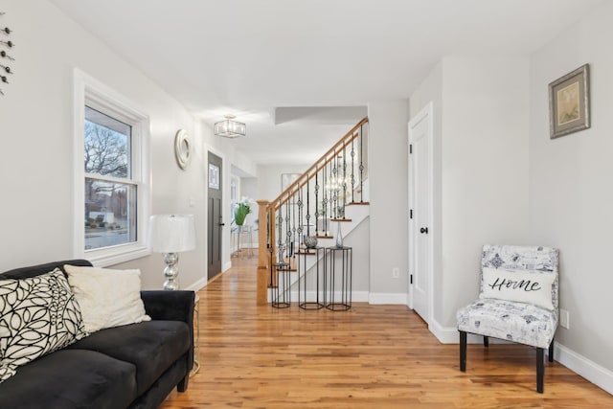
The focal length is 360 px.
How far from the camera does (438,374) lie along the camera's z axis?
8.26ft

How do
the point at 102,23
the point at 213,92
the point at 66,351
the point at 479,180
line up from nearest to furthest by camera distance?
the point at 66,351, the point at 102,23, the point at 479,180, the point at 213,92

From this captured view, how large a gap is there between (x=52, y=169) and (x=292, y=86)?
235 centimetres

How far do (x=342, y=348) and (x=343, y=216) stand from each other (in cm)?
195

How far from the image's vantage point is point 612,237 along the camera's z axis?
2.25m

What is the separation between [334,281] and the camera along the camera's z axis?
450cm

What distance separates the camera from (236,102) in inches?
171

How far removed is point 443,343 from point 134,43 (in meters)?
3.58

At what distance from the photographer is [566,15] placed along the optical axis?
8.05 feet

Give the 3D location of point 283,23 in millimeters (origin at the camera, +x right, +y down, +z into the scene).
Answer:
(-166, -1281, 2529)

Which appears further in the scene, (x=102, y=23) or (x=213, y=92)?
(x=213, y=92)

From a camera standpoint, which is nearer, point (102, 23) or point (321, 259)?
point (102, 23)

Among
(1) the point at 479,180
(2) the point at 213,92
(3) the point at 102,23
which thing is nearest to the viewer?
(3) the point at 102,23

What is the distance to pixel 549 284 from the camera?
262 cm

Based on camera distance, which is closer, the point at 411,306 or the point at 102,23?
the point at 102,23

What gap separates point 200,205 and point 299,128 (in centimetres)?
212

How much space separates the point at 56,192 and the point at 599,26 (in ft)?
12.2

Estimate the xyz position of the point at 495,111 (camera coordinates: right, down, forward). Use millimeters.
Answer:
(1643, -807, 3104)

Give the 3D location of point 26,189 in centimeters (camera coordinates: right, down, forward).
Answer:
(-166, -9, 211)

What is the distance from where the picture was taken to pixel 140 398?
1.77 m

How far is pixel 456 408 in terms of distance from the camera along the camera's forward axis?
2084 mm

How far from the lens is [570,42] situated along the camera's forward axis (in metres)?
2.61

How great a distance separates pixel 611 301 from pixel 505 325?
638mm
